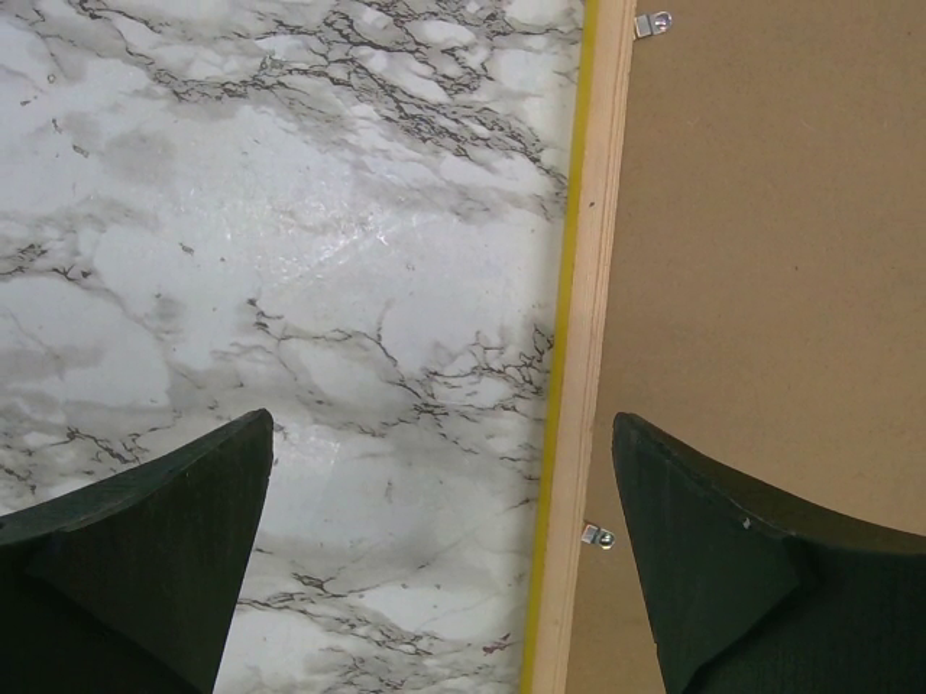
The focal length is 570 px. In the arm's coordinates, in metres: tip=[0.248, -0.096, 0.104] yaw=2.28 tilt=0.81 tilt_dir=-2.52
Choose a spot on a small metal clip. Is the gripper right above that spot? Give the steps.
Small metal clip: pixel (647, 25)
Spot straight below the gripper: (432, 383)
Gap right in the picture ~ 0.085 m
Gap up in the picture ~ 0.143 m
Picture right, in the arm's axes = (cos(yaw), sin(yaw)) = (cos(2.28), sin(2.28)) = (-0.651, 0.759)
Picture up, in the arm's axes = (-sin(yaw), cos(yaw)) = (-0.759, -0.651)
Move = gap right * picture right + gap up * picture up = 0.085 * (-0.651, 0.759) + 0.143 * (-0.759, -0.651) = (-0.164, -0.029) m
New position = tip + move = (0.248, -0.096) + (-0.164, -0.029) = (0.084, -0.125) m
Length of the move = sqrt((-0.164)**2 + (-0.029)**2) = 0.167 m
Lined up (within 0.02 m)? 0.167 >= 0.02, so no
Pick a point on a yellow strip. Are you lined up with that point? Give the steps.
Yellow strip: pixel (583, 93)
Spot straight below the gripper: (432, 383)
Gap right in the picture ~ 0.060 m
Gap up in the picture ~ 0.117 m
Picture right, in the arm's axes = (cos(yaw), sin(yaw)) = (cos(2.28), sin(2.28)) = (-0.651, 0.759)
Picture up, in the arm's axes = (-sin(yaw), cos(yaw)) = (-0.759, -0.651)
Move = gap right * picture right + gap up * picture up = 0.060 * (-0.651, 0.759) + 0.117 * (-0.759, -0.651) = (-0.128, -0.031) m
New position = tip + move = (0.248, -0.096) + (-0.128, -0.031) = (0.120, -0.127) m
Length of the move = sqrt((-0.128)**2 + (-0.031)**2) = 0.132 m
Lined up (within 0.02 m)? 0.132 >= 0.02, so no
